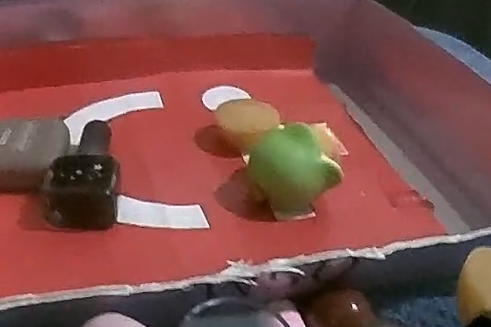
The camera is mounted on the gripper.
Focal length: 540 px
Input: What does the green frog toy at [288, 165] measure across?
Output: 4 cm
